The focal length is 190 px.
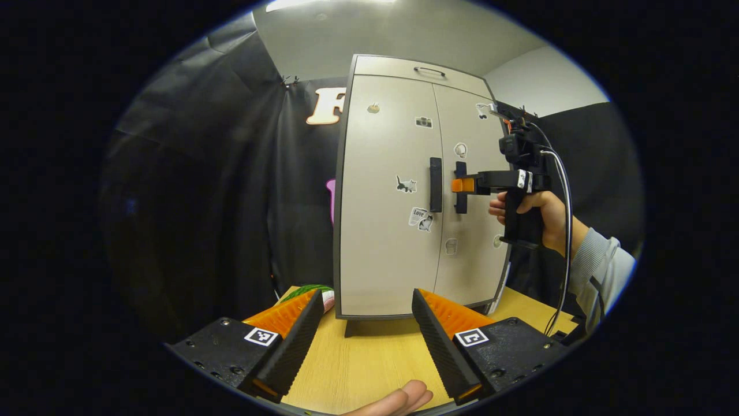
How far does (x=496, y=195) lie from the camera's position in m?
0.447

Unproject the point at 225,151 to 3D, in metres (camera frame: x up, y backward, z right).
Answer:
(0.226, -0.456, -0.488)

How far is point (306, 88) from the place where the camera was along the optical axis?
0.814 metres

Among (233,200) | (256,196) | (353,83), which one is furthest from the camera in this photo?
(256,196)

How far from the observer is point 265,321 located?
8.1 centimetres

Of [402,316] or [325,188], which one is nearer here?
[402,316]

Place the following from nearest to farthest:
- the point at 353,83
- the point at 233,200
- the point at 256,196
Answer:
the point at 353,83, the point at 233,200, the point at 256,196

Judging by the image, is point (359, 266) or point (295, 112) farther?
point (295, 112)

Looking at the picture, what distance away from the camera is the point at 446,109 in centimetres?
43.2

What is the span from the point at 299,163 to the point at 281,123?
304mm

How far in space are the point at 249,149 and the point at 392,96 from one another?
59.5 centimetres

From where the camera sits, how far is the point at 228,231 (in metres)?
0.526

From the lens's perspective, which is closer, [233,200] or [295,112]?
[233,200]

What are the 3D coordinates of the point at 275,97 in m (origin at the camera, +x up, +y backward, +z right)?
(0.671, -0.701, -0.490)

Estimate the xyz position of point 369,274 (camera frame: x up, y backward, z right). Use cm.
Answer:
(-18.3, -43.8, 0.1)

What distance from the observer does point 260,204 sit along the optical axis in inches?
29.63

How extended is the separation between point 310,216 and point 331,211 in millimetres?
101

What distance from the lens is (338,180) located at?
1.371 ft

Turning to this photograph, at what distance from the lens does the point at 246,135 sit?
1.833ft

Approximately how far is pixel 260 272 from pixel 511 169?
3.677ft

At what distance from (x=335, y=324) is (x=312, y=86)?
1.335 m

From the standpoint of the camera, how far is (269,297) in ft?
2.517

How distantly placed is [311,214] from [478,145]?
2.457ft
